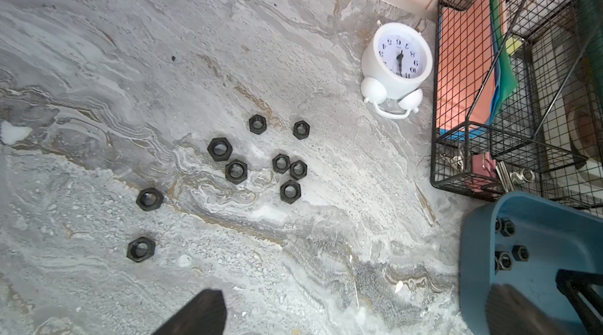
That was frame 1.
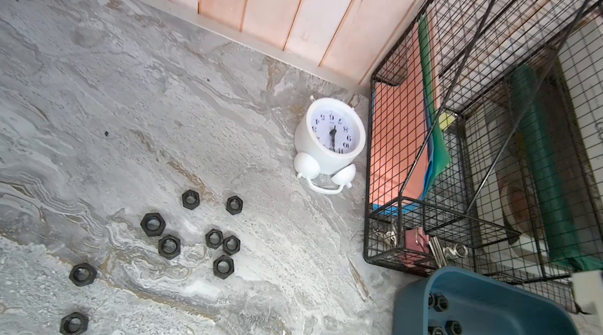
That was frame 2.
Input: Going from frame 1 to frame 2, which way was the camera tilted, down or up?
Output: up
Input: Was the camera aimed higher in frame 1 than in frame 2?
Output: no
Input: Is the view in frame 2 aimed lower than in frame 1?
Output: no
